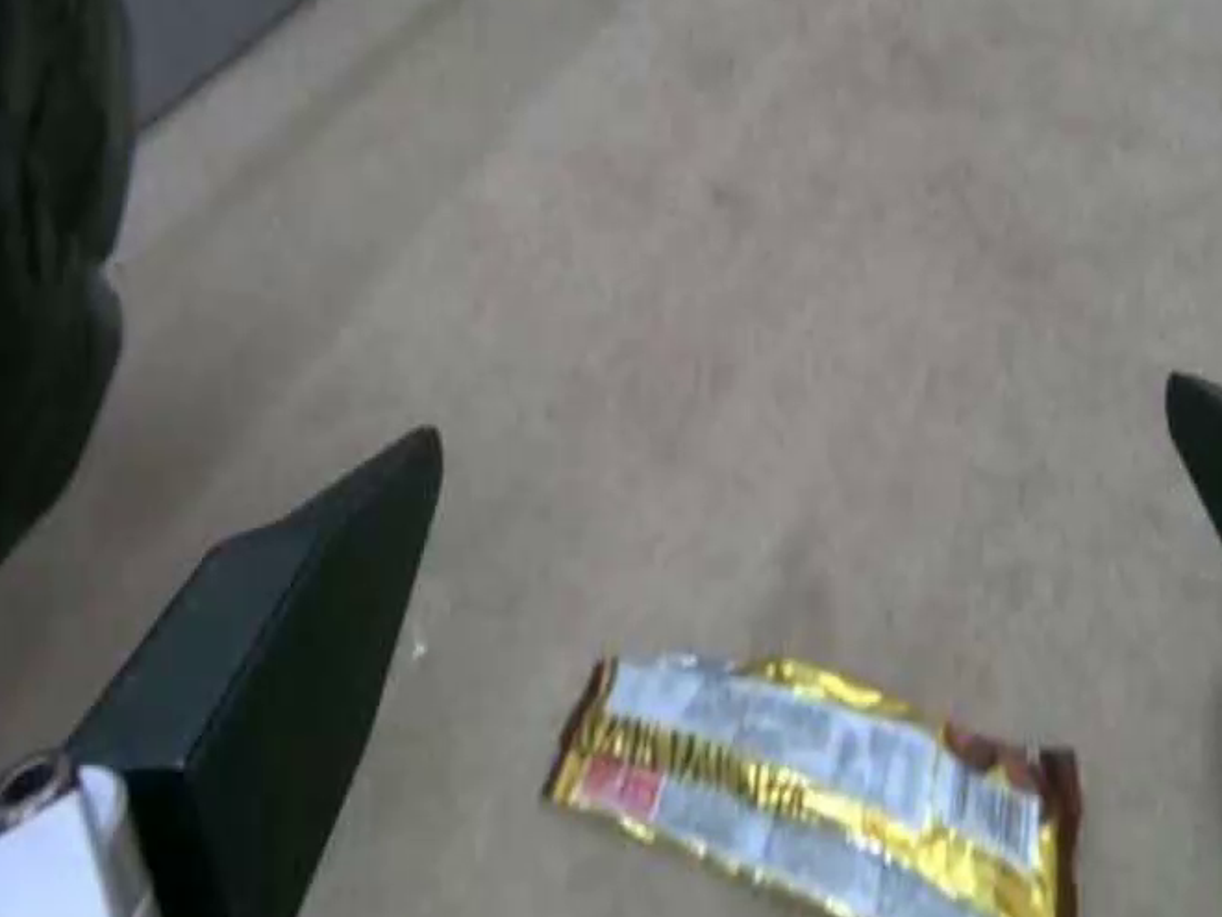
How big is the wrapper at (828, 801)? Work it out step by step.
True size ~ 20.2 cm
Edges: (572, 715), (1075, 885)
Size in the image = sqrt((1075 - 572)**2 + (885 - 715)**2) = 531 px
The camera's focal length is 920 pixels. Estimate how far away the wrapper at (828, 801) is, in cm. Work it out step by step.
Distance from the camera = focal length * true size / size in the image = 920 * 20.2 / 531 = 35.0 cm
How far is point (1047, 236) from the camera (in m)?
0.552
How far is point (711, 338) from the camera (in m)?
0.525
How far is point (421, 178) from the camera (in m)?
0.660
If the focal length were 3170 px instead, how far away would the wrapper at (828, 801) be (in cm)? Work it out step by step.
Distance from the camera = focal length * true size / size in the image = 3170 * 20.2 / 531 = 120.6 cm
